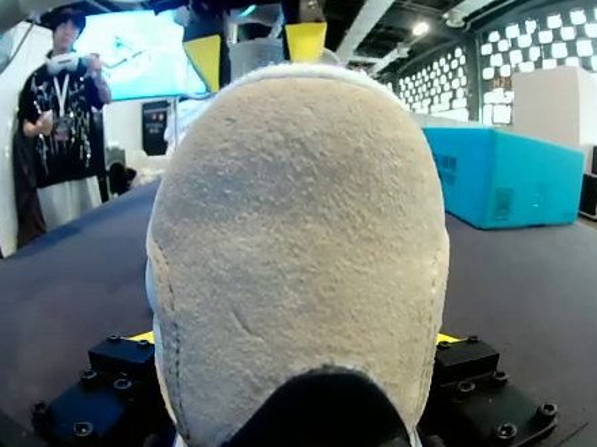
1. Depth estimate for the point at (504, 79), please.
Roughly 4.21 metres.
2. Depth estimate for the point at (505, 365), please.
Roughly 0.12 metres.
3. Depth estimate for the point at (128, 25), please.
Roughly 1.30 metres.
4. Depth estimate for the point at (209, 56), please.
Roughly 0.12 metres.
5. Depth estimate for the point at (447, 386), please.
Roughly 0.06 metres.
